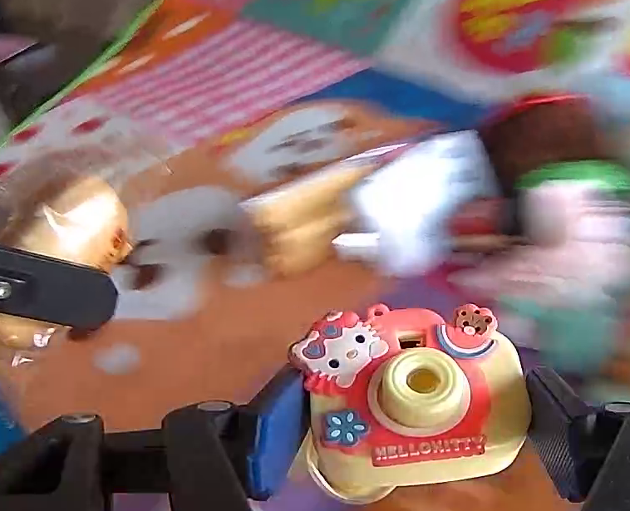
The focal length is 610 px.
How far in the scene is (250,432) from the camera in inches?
3.94

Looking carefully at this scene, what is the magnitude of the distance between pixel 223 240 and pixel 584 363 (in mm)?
198

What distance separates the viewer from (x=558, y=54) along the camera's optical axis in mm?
437

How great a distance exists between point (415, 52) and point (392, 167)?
24.4cm

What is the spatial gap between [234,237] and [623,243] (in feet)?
0.664

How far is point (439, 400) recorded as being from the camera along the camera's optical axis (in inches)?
3.97

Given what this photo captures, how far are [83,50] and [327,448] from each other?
61.39 inches

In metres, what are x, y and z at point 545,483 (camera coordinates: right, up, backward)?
(0.085, -0.088, -0.213)

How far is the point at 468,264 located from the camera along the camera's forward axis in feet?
0.952

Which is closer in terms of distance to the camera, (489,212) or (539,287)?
(539,287)

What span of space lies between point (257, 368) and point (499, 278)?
0.115 meters

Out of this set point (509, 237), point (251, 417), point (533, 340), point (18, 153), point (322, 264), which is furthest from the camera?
point (18, 153)

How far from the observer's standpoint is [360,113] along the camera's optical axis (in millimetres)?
446

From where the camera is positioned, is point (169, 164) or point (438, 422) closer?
point (438, 422)

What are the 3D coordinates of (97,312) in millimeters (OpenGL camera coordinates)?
(-60, -16, -163)

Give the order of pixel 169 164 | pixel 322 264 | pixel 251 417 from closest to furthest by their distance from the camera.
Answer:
pixel 251 417 < pixel 322 264 < pixel 169 164

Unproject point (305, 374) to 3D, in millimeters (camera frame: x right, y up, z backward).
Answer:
(-2, -22, -115)

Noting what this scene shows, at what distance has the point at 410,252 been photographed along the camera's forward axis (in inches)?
11.45

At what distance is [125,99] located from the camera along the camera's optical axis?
20.60 inches

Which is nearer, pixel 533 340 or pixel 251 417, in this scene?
pixel 251 417

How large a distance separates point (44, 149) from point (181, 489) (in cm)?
45.3

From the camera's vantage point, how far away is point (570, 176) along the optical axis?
0.293 metres

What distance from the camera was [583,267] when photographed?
0.823ft
